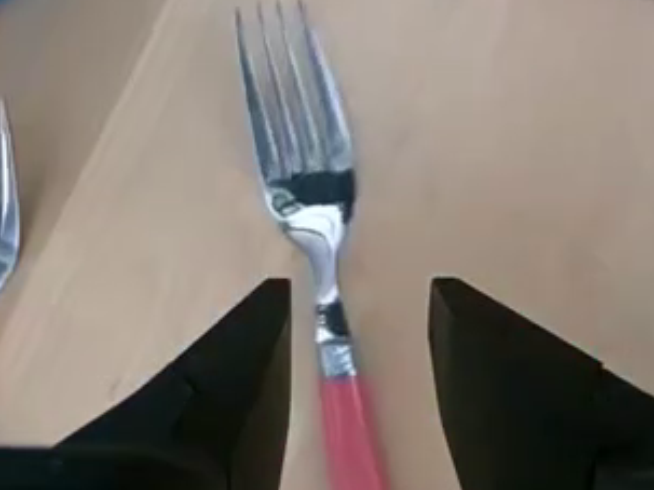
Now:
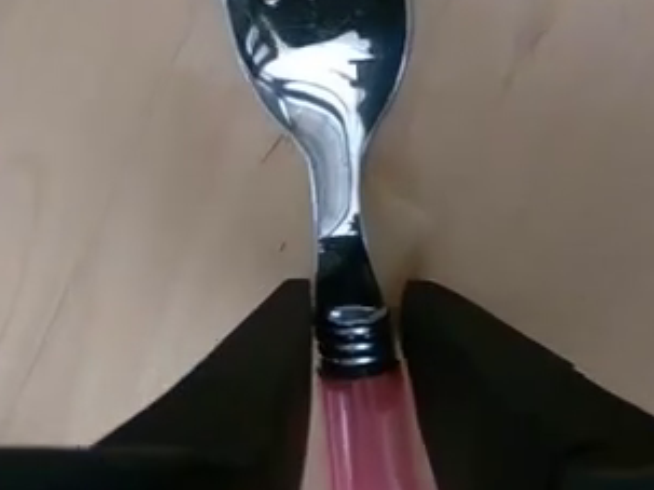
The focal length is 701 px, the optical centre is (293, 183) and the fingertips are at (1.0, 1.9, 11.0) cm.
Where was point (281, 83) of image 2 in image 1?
[291, 222]
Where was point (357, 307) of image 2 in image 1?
[336, 337]
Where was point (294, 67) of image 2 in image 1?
[305, 214]
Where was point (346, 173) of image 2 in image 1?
[329, 265]
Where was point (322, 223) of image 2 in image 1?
[318, 296]
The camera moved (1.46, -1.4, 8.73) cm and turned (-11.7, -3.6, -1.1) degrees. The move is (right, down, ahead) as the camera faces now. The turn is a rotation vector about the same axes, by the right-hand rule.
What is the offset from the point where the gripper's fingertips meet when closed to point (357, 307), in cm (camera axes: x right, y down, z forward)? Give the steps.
Match in image 1: (336, 337)
Lens distortion: small
Corrected for the turn = (336, 337) rotated by (11.7, 3.6, 1.1) degrees = (377, 193)
Parallax in y = 193 − 307 = -114 px
Pixels from centre = 193 − 183 = 10 px
Depth = (focal length × move down − pixels from centre × move ahead) ÷ parallax = (701 × (-1.4) − 10 × 8.73) ÷ (-114) = (-981.4 − 87.3) ÷ (-114) = -1068.7 ÷ (-114) = 9.4 cm
Right of the camera = (x − centre x) × depth ÷ focal length = (357 − 293) × 9.4 ÷ 701 = 0.9 cm
Down from the camera = (y − centre y) × depth ÷ focal length = (307 − 183) × 9.4 ÷ 701 = 1.7 cm
From the fingertips = (right, down, depth) − fingertips = (0.9, 1.7, 9.4) − (1.0, 1.9, 11.0) = (-0.1, -0.2, -1.6) cm
Between the fingers? yes
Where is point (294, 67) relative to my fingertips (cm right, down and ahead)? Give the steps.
Match in image 1: (305, 214)
Lens distortion: small
Corrected for the turn = (305, 214) rotated by (11.7, 3.6, 1.1) degrees = (351, 70)
Parallax in x = 351 − 294 = 57 px
Pixels from centre = 351 − 293 = 58 px
Depth = (focal length × move right − pixels from centre × move ahead) ÷ parallax = (701 × 1.46 − 58 × 8.73) ÷ 57 = (1023.46 − 506.34) ÷ 57 = 517.12 ÷ 57 = 9.1 cm
Right of the camera = (x − centre x) × depth ÷ focal length = (294 − 293) × 9.1 ÷ 701 = 0.0 cm
Down from the camera = (y − centre y) × depth ÷ focal length = (67 − 183) × 9.1 ÷ 701 = -1.5 cm
From the fingertips = (right, down, depth) − fingertips = (0.0, -1.5, 9.1) − (1.0, 1.9, 11.0) = (-1.0, -3.4, -1.9) cm
Between the fingers? no
